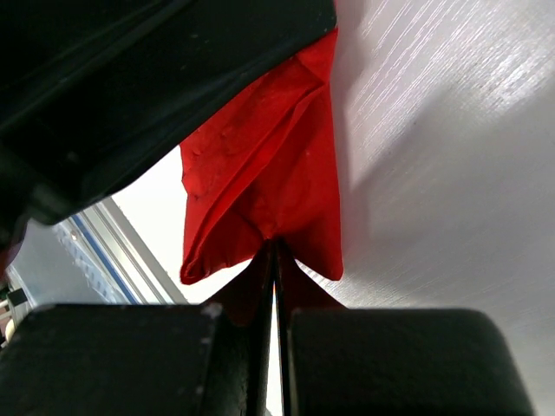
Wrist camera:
Tell me the distance between the surface at 105,64 and the surface at 157,75.

1 centimetre

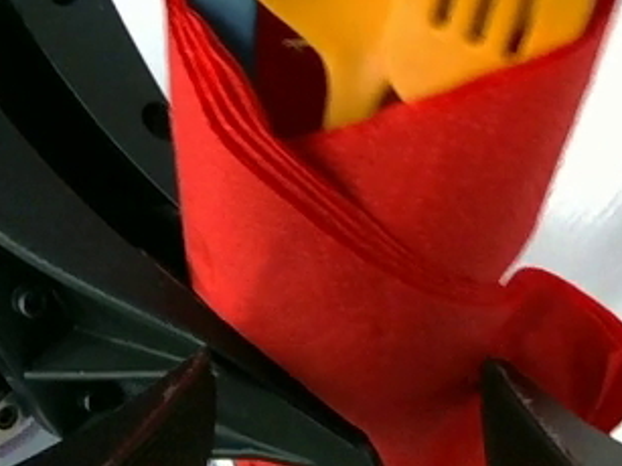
Tell me the distance between the surface at 523,236 and the surface at 612,67.

20 centimetres

